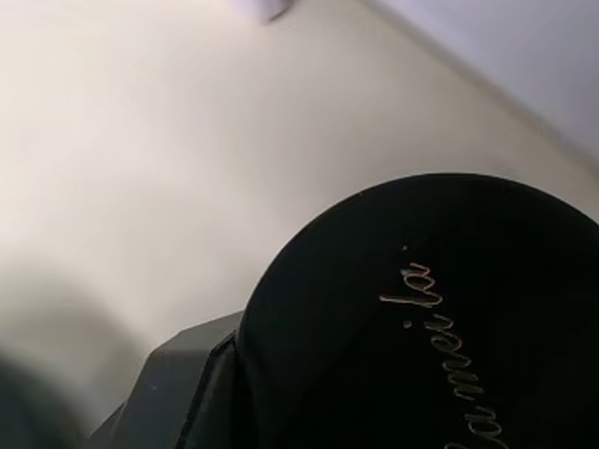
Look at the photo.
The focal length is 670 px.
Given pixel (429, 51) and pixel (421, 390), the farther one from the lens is pixel (429, 51).
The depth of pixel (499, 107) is 12.5 centimetres.
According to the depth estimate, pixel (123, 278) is 12.6 centimetres from the camera.
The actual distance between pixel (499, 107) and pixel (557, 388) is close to 6.8 centimetres.
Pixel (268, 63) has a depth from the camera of 13.9 centimetres.
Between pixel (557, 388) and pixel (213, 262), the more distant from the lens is pixel (213, 262).
